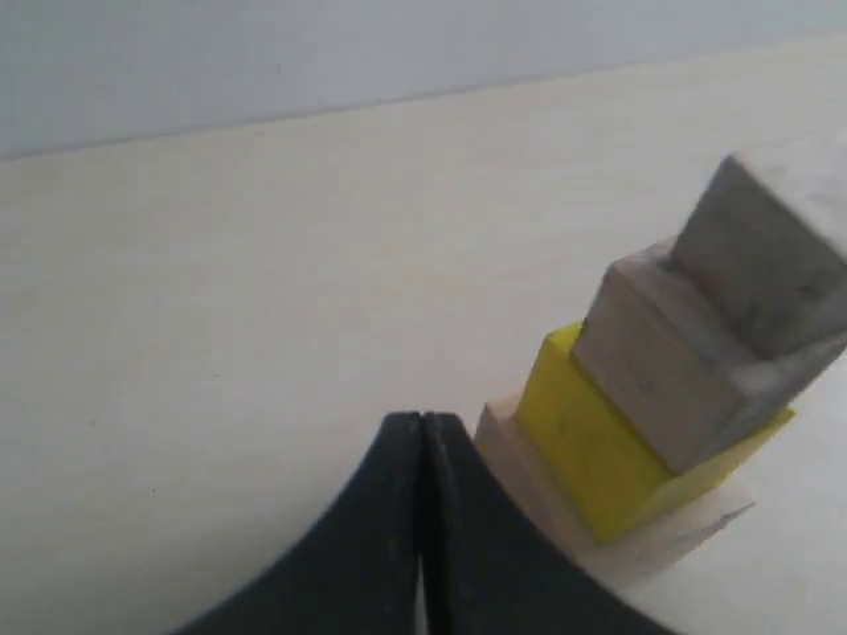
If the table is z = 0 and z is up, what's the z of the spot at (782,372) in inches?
approx. 7.3 in
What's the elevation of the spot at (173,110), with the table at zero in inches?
approx. 0.6 in
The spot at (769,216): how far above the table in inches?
approx. 8.6 in
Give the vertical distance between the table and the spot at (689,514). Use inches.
approx. 3.0 in
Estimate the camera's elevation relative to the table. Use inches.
approx. 12.6 in
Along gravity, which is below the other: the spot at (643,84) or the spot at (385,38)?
the spot at (643,84)
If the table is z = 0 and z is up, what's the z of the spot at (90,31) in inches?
approx. 3.2 in
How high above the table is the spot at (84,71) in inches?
approx. 2.1 in
